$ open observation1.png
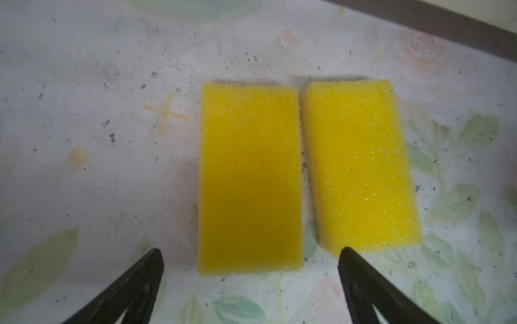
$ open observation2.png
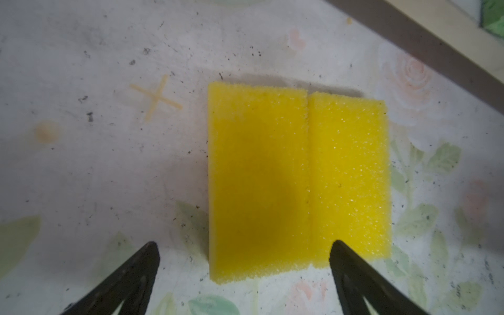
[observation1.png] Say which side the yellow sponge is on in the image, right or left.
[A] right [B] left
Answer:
[A]
